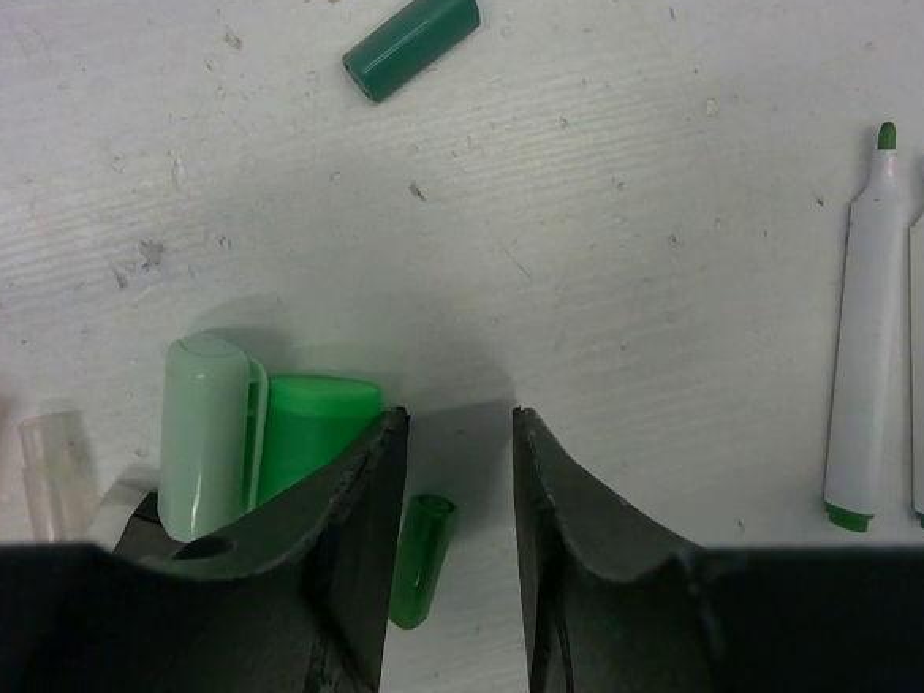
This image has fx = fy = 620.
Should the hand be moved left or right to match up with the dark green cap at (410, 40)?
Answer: It's left for the dark green cap at (410, 40).
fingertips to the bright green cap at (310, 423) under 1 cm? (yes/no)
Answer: no
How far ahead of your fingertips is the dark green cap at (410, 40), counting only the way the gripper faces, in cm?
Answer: Roughly 4.9 cm ahead of the tips.
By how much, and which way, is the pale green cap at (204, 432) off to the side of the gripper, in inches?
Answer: Probably 2.1 in left.
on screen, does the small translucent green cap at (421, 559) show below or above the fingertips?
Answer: In the picture, the small translucent green cap at (421, 559) is below the fingertips.
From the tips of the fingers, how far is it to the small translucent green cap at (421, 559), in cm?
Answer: Something like 3.7 cm.
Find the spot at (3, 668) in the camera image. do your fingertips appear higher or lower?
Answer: The fingertips are higher in the camera image.
